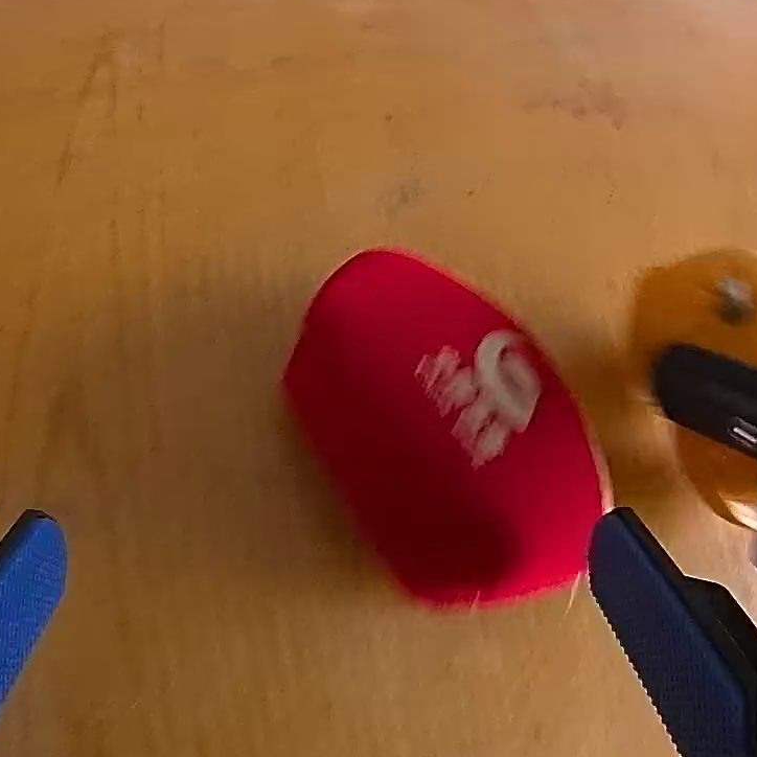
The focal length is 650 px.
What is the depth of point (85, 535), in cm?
13.5
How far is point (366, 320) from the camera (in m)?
0.131
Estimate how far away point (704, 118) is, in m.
0.226
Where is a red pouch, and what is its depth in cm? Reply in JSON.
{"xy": [443, 420], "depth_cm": 12.0}
